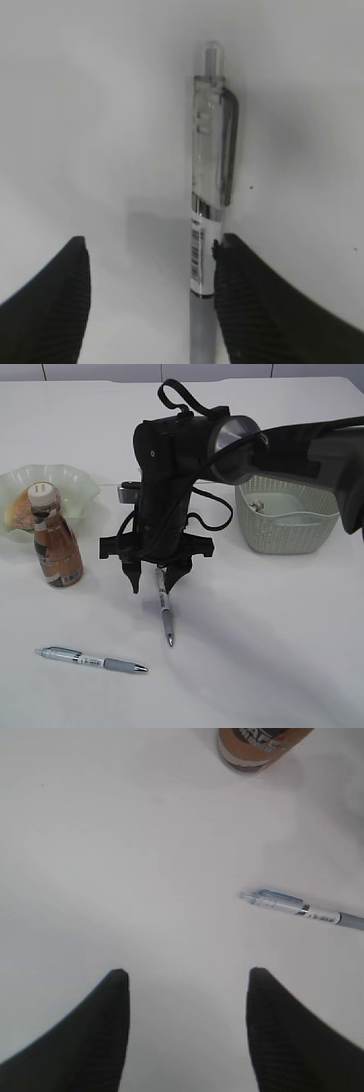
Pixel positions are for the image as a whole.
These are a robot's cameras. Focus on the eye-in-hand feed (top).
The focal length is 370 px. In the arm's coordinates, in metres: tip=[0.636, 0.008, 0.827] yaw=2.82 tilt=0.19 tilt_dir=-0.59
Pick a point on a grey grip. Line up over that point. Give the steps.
Grey grip: at (202, 330)
Where the gripper would land: (162, 204)
Error right in the picture ≈ 0.019 m
Error up in the picture ≈ -0.050 m
Picture right, in the arm's axes = (cos(yaw), sin(yaw)) = (cos(2.82), sin(2.82)) = (-0.949, 0.316)
Picture up, in the arm's axes = (-sin(yaw), cos(yaw)) = (-0.316, -0.949)
Move = error right × picture right + error up × picture up = 0.019 × (-0.949, 0.316) + (-0.050) × (-0.316, -0.949) = (-0.002, 0.053) m
Goal = tip + move = (0.636, 0.008) + (-0.002, 0.053) = (0.634, 0.061) m
Length of the move = √((-0.002)² + 0.053²) = 0.053 m
Lined up to begin with (within 0.02 m)? 0.053 ≥ 0.02, so no
